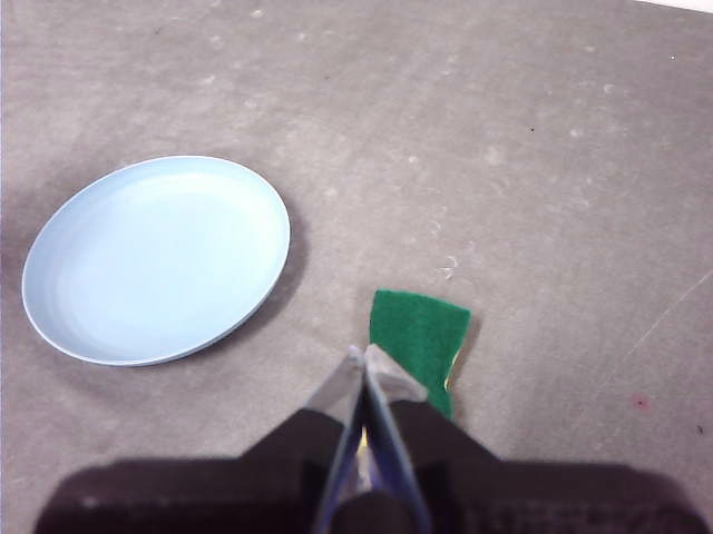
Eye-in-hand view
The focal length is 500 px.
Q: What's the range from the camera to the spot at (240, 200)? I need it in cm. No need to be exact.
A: 43 centimeters
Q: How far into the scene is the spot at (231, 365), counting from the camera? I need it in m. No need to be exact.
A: 0.36 meters
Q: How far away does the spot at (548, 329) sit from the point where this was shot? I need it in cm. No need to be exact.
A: 37 centimeters
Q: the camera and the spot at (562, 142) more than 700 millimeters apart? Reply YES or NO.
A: NO
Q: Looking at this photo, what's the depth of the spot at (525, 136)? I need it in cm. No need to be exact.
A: 49 centimeters
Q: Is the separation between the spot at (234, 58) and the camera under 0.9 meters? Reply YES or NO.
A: YES
